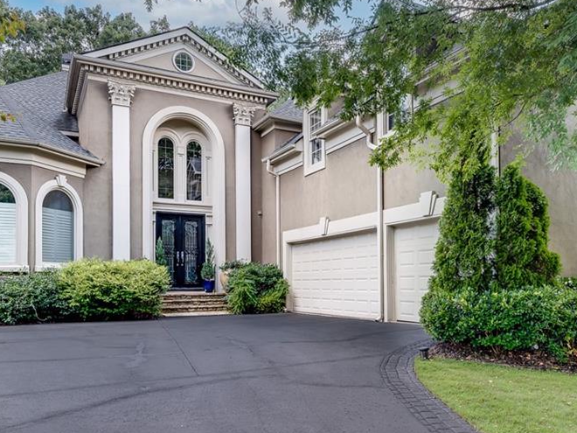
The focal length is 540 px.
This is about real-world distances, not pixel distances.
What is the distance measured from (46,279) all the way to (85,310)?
1207 mm

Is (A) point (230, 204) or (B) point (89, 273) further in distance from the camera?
(A) point (230, 204)

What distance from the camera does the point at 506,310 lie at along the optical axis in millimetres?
7161

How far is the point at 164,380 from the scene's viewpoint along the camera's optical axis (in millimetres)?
6521

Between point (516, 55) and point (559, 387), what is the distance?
3.64 m

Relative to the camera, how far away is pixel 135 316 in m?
13.3

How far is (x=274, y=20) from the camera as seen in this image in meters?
5.54

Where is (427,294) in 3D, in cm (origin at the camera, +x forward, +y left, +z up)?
(836, -215, -119)

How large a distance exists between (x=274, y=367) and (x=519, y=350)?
3.30 meters

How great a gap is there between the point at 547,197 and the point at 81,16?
98.7 feet

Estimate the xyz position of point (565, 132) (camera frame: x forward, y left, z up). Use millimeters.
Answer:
(4847, -2531, 769)

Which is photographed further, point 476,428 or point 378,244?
point 378,244

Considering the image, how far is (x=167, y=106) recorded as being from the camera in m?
16.5

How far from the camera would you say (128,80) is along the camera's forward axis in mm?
15824

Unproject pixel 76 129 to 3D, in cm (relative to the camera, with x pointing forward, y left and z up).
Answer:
(1646, 643, 264)

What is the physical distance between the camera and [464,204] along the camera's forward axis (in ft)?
27.3

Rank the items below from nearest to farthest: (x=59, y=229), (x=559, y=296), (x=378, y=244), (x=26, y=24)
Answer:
(x=26, y=24)
(x=559, y=296)
(x=378, y=244)
(x=59, y=229)

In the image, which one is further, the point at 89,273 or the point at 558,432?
the point at 89,273

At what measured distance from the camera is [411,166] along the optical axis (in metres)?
10.6

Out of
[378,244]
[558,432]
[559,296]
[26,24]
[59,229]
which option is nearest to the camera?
[558,432]

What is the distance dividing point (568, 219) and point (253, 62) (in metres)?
6.34

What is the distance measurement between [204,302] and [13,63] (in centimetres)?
2077

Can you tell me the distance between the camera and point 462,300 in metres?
7.50
